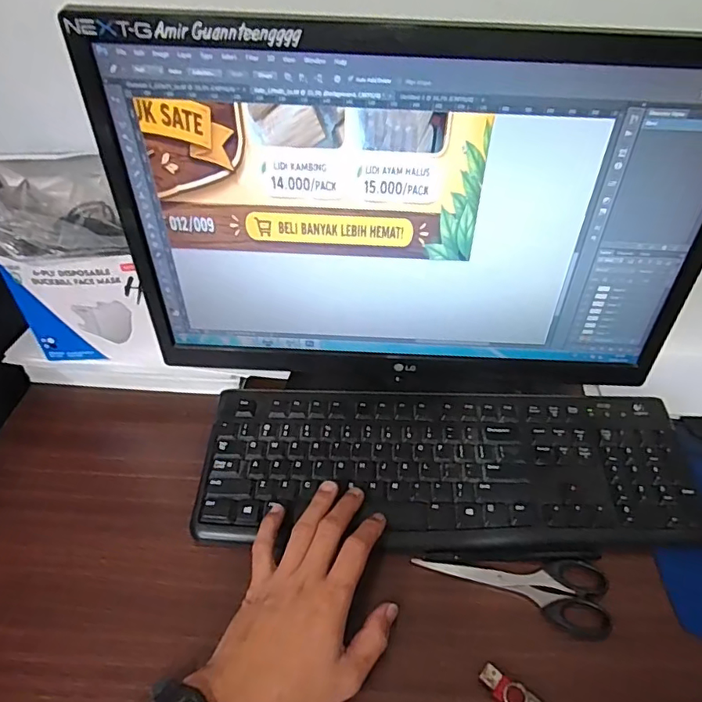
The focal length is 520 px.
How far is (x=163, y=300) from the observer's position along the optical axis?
0.45m

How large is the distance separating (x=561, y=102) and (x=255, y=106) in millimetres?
194

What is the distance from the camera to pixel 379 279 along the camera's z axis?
470 millimetres

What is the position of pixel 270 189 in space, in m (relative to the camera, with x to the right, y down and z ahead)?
(-0.057, -0.114, 0.376)

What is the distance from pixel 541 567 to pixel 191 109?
428mm

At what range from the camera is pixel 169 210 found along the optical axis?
1.298ft

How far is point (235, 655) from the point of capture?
0.34 metres

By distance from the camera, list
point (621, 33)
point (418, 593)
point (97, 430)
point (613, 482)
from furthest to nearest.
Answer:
point (97, 430), point (613, 482), point (418, 593), point (621, 33)

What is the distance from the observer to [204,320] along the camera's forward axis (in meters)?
0.46

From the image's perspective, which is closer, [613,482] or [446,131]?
[446,131]

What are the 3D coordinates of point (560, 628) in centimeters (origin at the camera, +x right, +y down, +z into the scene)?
(16.3, 21.5, 38.9)

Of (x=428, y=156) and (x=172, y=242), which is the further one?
(x=172, y=242)

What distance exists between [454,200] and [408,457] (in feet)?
0.75

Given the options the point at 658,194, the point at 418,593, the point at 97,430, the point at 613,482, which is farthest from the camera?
the point at 97,430

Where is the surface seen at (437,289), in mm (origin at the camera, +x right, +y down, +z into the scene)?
(77, -55, 462)

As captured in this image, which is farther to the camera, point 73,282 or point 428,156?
point 73,282

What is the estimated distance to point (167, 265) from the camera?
427mm

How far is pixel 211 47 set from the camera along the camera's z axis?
1.058 feet

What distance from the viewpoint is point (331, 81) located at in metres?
0.33

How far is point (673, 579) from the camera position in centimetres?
41.0

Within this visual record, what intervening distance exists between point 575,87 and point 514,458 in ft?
0.99

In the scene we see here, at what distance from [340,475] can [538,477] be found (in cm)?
17.8

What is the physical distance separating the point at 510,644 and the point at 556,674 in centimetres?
3.7
